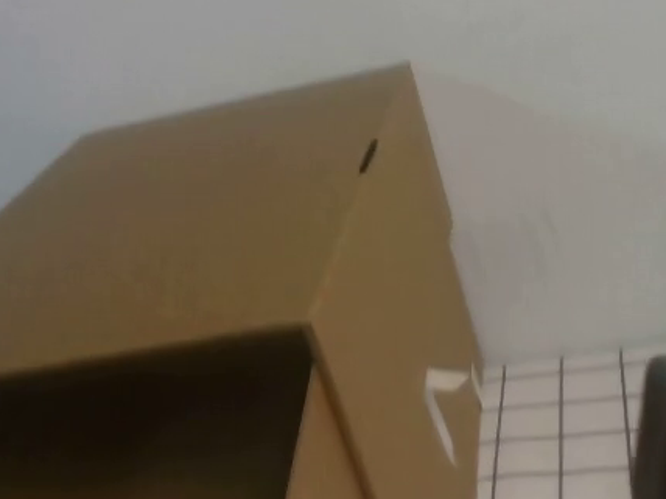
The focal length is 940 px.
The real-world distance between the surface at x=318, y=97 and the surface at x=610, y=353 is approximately 12.9in.
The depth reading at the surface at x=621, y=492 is 25.0in.
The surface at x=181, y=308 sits 17.2in from the camera.
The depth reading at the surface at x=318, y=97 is 26.1in.
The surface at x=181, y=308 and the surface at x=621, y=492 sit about 14.1in from each other.
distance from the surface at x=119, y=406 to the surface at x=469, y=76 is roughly 13.1in
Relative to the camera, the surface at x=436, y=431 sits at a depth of 22.8in.
